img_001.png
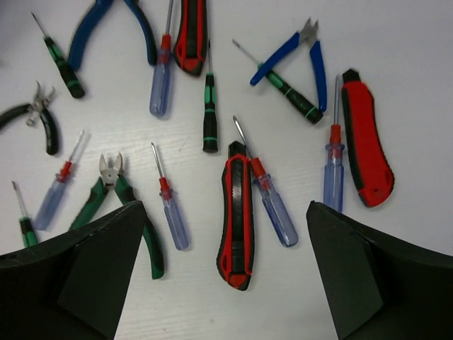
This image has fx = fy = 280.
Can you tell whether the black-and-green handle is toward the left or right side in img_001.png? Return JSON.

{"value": "left"}

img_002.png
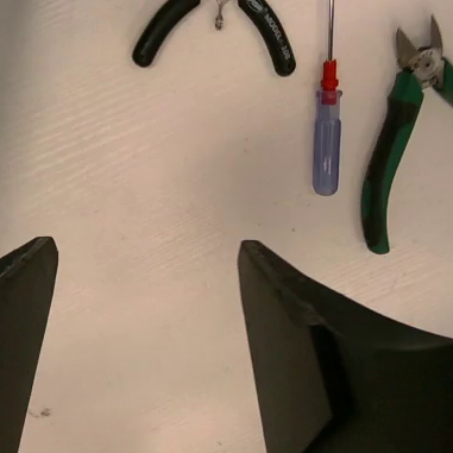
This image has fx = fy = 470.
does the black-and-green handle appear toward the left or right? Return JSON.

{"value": "right"}

